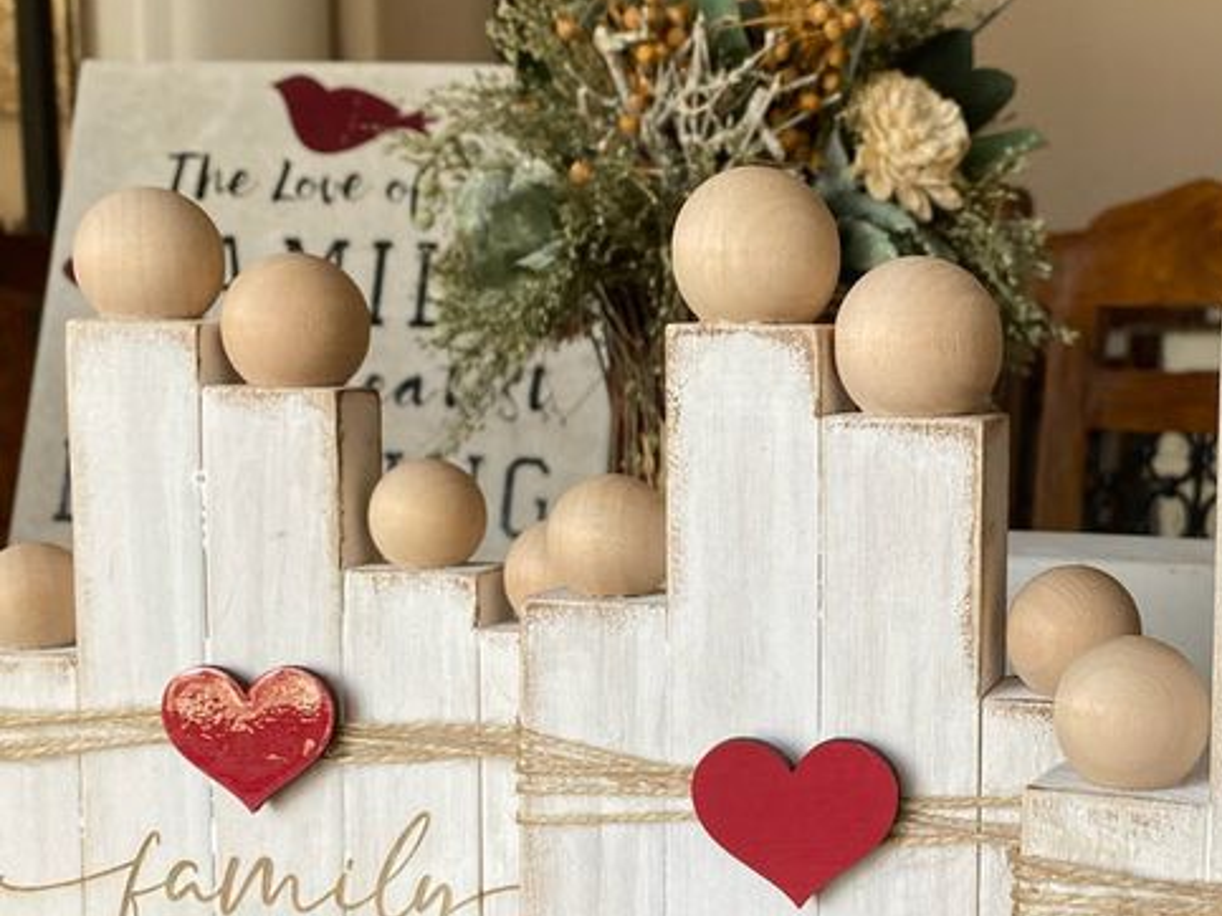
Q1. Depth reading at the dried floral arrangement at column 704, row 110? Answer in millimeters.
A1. Approximately 1021 mm.

